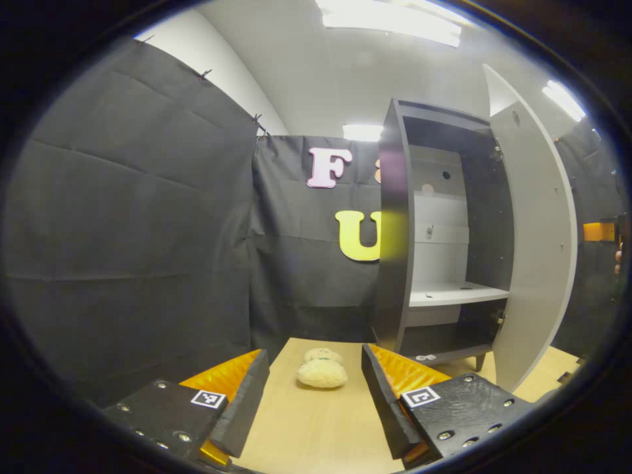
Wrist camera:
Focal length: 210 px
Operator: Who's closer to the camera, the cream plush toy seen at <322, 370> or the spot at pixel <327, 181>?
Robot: The nearer one is the cream plush toy seen at <322, 370>.
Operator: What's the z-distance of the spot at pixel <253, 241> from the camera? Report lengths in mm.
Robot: The camera is 1188 millimeters from the spot at pixel <253, 241>.
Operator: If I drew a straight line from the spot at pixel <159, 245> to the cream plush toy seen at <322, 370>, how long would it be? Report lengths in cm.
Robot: My estimate is 75.6 centimeters.
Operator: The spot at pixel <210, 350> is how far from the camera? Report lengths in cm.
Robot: Estimated at 81.6 centimeters.
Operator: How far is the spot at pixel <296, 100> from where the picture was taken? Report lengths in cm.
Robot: Roughly 244.8 centimeters.
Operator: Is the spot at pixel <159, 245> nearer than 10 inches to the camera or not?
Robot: no
